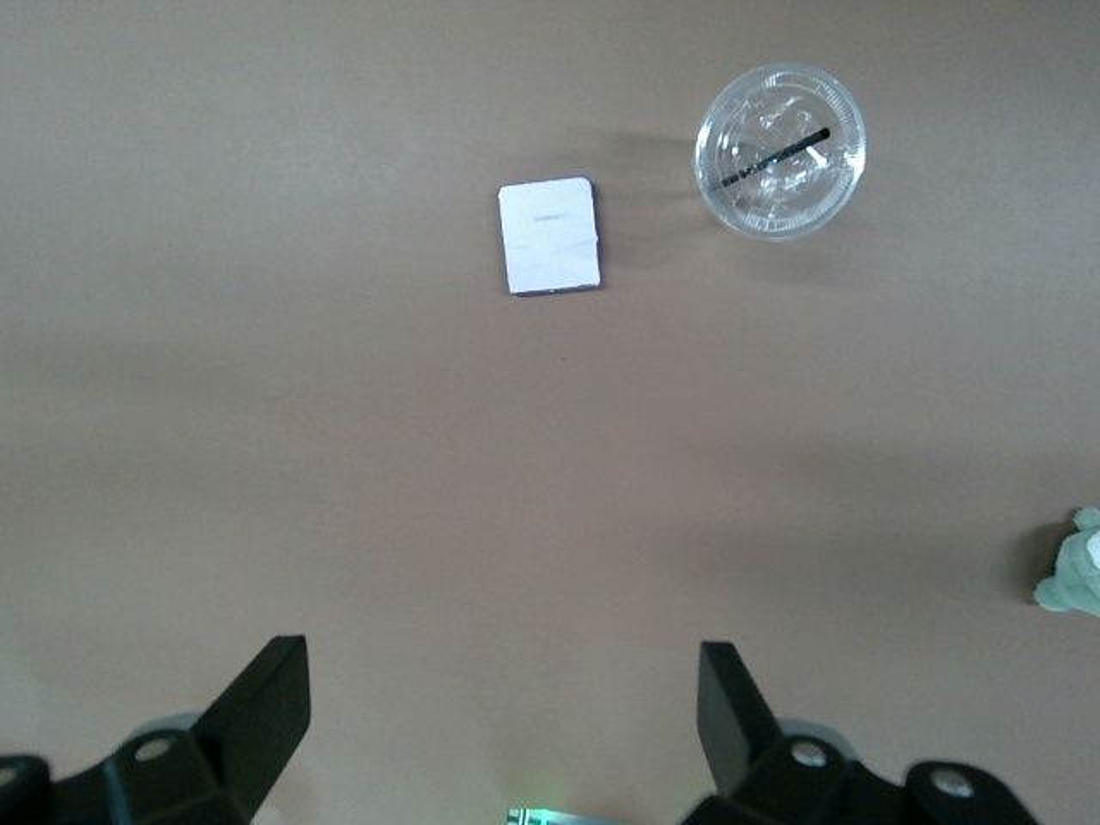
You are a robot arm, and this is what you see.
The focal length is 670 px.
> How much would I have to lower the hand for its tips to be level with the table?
The tips are 421 millimetres up.
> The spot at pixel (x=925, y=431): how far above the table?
Its height is 0 millimetres.
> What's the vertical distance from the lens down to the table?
It's 566 millimetres up.
